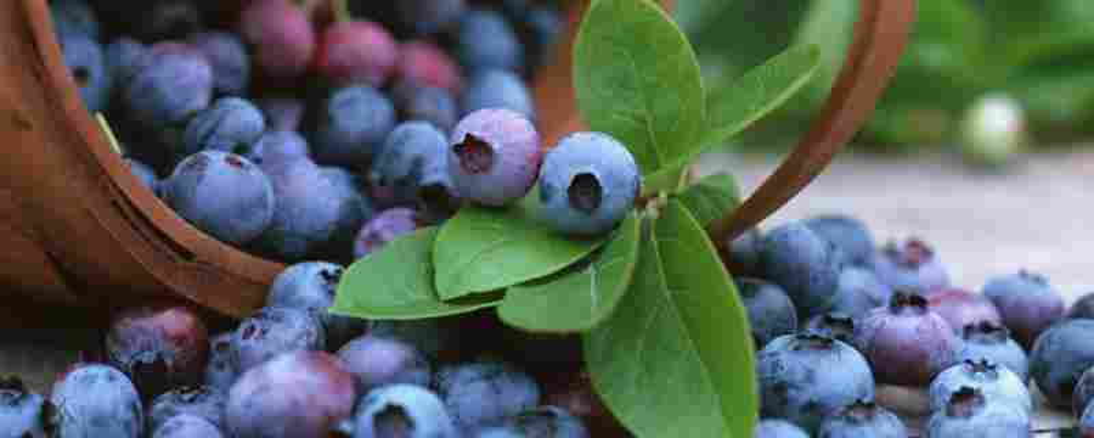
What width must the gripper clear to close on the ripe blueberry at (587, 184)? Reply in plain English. I'd put it at 0.5 inches.
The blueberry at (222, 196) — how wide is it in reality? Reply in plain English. 0.6 inches, roughly.
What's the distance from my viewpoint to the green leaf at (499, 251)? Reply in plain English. It's about 10.7 inches away.
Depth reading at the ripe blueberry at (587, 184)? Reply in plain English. It's roughly 10.7 inches from the lens.
